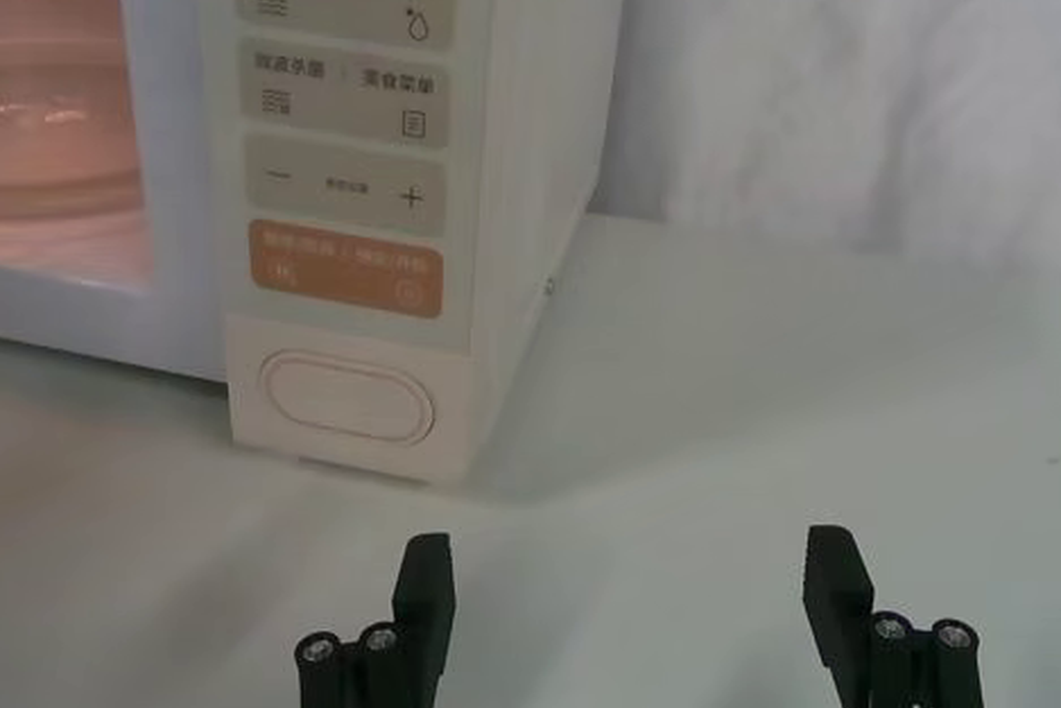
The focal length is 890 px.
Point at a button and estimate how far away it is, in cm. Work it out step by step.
Location: (324, 392)
Edges: (261, 383), (433, 413)
Size in pixels = √((433 − 261)² + (413 − 383)²) = 175 px
True size ≈ 5.6 cm
Depth = focal length × true size / size in pixels = 890 × 5.6 / 175 = 28.5 cm
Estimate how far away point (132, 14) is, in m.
0.236
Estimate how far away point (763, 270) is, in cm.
48.8
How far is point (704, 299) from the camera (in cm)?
45.1
